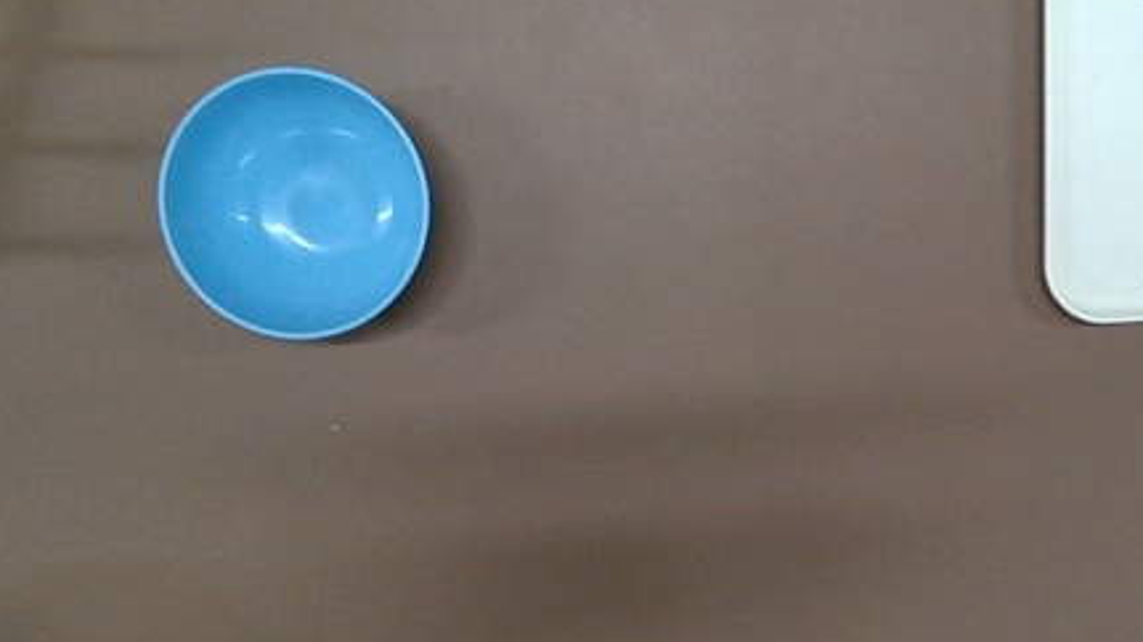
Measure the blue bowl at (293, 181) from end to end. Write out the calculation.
Real span ~ 13.4 cm
Endpoints: (196, 106), (391, 301)
Apparent span = sqrt((391 - 196)**2 + (301 - 106)**2) = 276 px
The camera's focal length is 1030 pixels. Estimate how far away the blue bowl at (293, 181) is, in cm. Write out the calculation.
Distance = focal length * real span / apparent span = 1030 * 13.4 / 276 = 50.0 cm
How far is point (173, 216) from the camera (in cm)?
51.5
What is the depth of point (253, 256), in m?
0.543
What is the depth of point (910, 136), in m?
0.562
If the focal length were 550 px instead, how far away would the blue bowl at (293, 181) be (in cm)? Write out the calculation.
Distance = focal length * real span / apparent span = 550 * 13.4 / 276 = 26.7 cm
